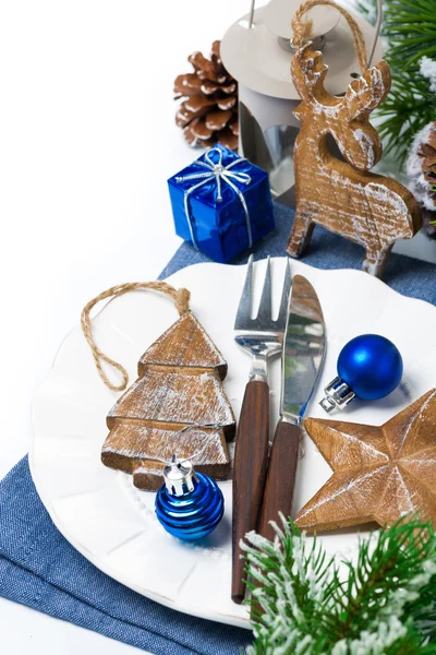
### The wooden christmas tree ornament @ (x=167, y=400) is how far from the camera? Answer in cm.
I'd estimate 59.6 cm.

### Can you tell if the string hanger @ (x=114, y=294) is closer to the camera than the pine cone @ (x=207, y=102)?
yep

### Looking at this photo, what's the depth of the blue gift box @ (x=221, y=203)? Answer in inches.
It's roughly 26.9 in from the lens.

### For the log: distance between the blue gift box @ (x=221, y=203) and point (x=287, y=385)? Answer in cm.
Just about 13.3 cm.

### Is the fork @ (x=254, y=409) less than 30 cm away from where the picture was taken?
nope

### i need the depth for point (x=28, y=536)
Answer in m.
Point (x=28, y=536) sits about 0.588 m away.

